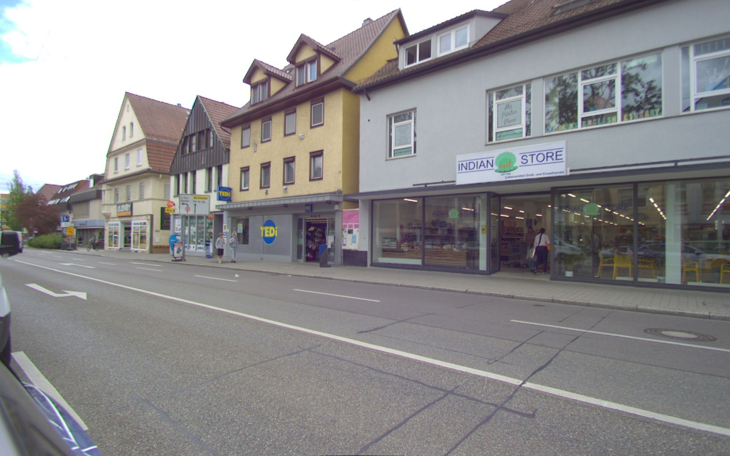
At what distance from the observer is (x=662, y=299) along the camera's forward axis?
28.7 ft

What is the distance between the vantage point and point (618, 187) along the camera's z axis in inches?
515

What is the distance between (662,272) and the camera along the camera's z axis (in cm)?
1087

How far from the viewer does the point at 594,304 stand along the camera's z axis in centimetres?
842

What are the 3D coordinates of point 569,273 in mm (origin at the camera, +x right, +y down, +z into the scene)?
(6722, 1461, 12128)

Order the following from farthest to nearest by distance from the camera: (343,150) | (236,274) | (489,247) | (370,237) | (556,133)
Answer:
(343,150)
(370,237)
(236,274)
(489,247)
(556,133)

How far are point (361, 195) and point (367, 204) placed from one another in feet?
4.35

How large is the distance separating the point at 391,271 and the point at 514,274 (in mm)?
4602

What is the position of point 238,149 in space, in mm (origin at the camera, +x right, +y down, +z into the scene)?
(-7882, -4916, 24668)

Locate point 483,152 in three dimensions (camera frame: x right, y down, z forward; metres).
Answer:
(4.48, -2.62, 13.69)

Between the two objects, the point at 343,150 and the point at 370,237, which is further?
the point at 343,150

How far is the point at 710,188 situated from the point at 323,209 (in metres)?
15.0

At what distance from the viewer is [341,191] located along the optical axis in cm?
1836

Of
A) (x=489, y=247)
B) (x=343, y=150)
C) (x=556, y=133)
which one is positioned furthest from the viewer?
(x=343, y=150)

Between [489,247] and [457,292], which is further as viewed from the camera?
[489,247]

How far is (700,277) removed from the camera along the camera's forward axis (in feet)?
35.2

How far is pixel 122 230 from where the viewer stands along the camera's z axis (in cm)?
3858

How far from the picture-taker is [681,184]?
10.5m

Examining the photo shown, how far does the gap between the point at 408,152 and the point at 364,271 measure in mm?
5219

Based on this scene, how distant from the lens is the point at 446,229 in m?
22.3

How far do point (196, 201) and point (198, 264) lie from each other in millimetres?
3995

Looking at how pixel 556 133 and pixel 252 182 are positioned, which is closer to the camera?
pixel 556 133

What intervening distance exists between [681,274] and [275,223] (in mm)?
17638
